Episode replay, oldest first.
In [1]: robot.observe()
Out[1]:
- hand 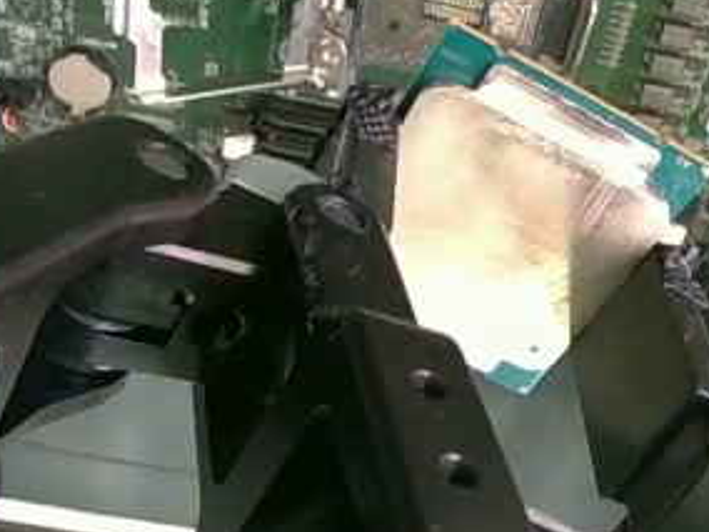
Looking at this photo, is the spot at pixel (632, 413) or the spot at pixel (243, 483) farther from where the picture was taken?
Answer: The spot at pixel (632, 413).
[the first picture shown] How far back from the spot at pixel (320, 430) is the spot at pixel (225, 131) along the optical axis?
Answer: 24.4 cm.
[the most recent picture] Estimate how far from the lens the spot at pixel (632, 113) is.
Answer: 31.9 cm.
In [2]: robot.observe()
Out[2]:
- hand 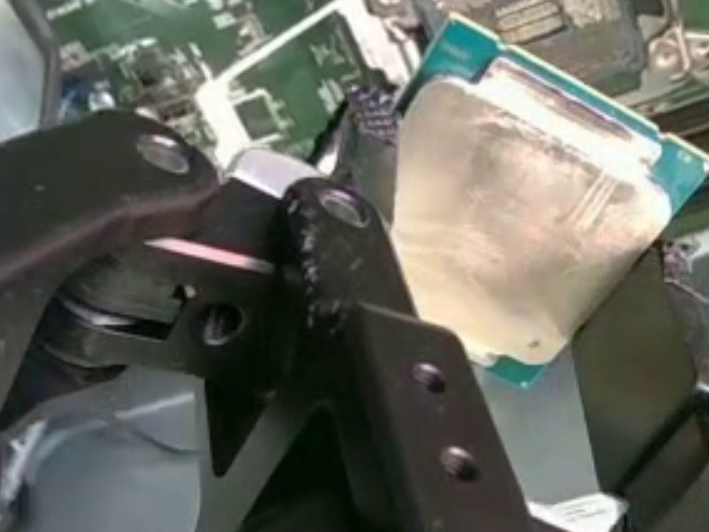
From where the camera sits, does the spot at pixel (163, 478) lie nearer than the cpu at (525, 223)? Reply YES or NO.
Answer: NO.
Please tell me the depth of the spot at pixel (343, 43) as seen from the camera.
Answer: 30.1 cm.
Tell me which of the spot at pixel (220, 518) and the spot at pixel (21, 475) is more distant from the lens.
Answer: The spot at pixel (21, 475).
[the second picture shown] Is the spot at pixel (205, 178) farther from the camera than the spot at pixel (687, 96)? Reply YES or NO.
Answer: NO.
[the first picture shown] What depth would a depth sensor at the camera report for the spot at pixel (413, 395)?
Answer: 8.4 cm.
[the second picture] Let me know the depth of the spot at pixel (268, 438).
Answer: 9.9 cm.
